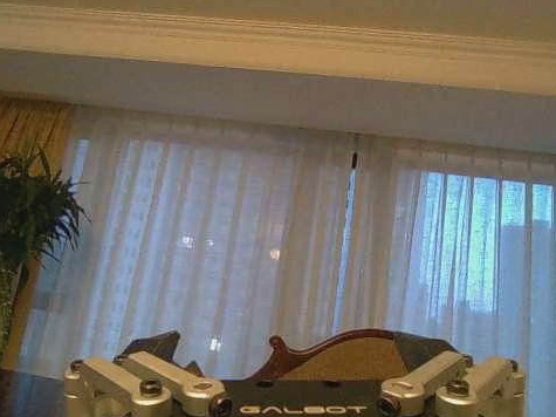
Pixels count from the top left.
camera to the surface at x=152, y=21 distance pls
7.7 ft
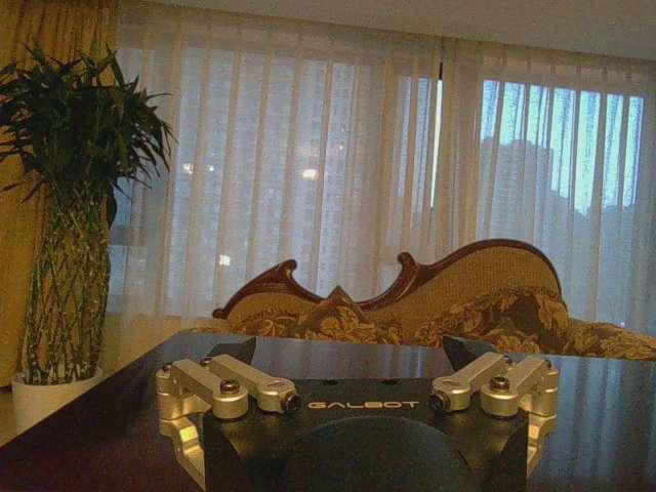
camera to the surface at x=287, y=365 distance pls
1.8 ft
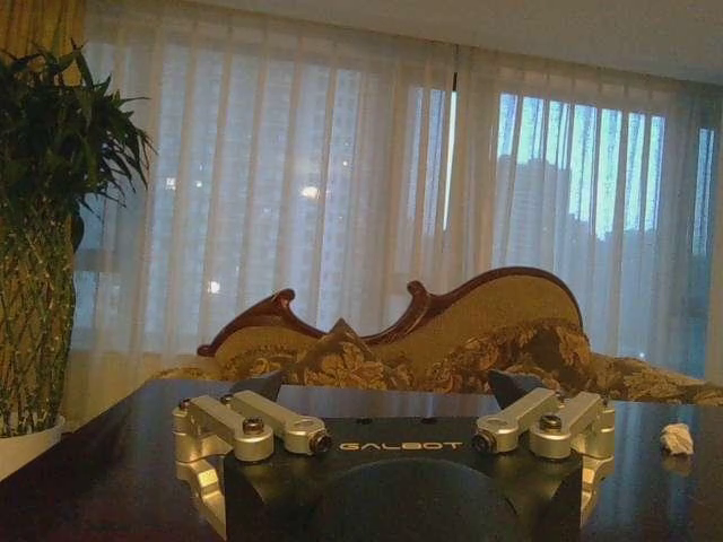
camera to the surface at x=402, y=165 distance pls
8.3 ft
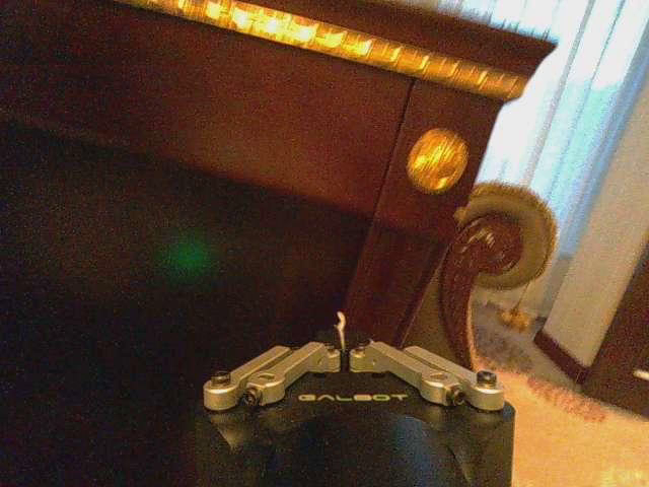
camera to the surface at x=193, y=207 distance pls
1.2 ft
